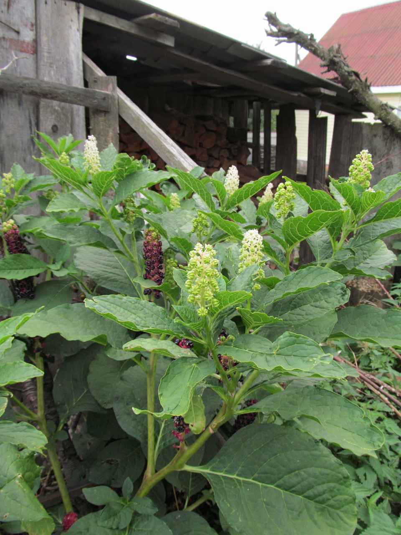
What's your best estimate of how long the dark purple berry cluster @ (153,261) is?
Roughly 12.1 cm.
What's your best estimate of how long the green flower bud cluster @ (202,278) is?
Roughly 9.5 cm.
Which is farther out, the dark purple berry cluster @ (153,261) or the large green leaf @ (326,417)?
The dark purple berry cluster.
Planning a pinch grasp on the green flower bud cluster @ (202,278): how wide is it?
Roughly 3.9 cm.
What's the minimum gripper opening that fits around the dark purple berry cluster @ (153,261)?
Roughly 3.1 cm.
